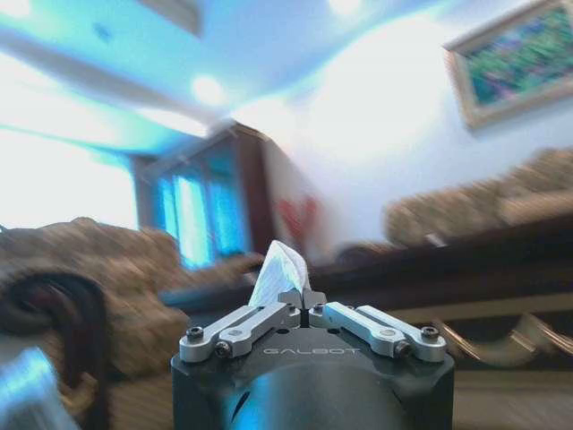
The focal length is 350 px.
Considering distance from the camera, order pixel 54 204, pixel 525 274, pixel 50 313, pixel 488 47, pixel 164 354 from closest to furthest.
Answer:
pixel 525 274
pixel 50 313
pixel 164 354
pixel 488 47
pixel 54 204

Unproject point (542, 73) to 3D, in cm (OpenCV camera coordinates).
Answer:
(149.6, -82.1, 200.0)

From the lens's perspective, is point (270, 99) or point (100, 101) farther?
point (270, 99)

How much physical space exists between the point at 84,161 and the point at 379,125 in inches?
108.76

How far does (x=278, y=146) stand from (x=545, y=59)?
76.37 inches

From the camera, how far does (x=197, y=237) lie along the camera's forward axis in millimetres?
3255

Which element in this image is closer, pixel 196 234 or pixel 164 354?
pixel 164 354

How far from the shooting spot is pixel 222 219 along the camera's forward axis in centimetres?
310.0

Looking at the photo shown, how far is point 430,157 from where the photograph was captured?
7.720 ft

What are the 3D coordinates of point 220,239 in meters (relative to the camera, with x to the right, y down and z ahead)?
(-0.541, 0.203, 3.074)

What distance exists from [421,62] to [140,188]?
115.01 inches

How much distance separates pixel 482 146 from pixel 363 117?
2.796 ft

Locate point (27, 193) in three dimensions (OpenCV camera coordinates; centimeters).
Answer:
(-217.5, -19.8, 295.5)

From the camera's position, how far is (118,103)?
9.345ft

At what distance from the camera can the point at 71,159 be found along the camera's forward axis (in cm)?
329.5

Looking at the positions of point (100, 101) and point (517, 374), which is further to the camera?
point (100, 101)

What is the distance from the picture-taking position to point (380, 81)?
2597 mm

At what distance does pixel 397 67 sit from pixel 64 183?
3031 mm

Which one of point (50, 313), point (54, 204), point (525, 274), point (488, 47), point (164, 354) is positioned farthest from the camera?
point (54, 204)

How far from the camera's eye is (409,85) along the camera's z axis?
2.469 m

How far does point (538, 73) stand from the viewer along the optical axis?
2013mm

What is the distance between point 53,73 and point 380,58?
2.395 m

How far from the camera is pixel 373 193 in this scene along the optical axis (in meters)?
2.582
